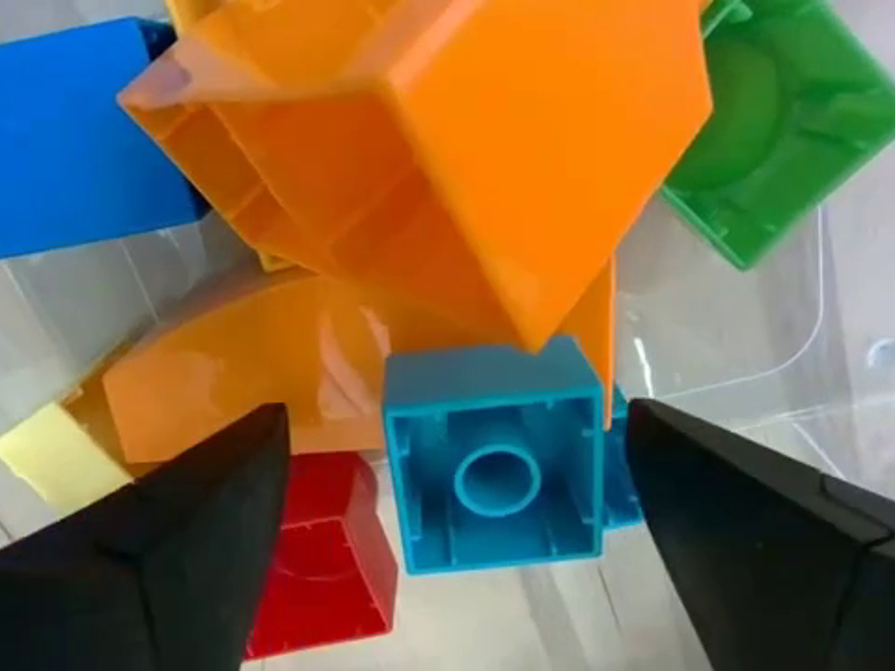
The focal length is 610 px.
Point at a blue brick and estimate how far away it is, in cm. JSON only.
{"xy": [4, 157], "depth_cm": 9.5}
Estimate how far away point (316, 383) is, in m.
0.112
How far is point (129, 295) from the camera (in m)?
0.142
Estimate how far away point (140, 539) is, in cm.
6.1
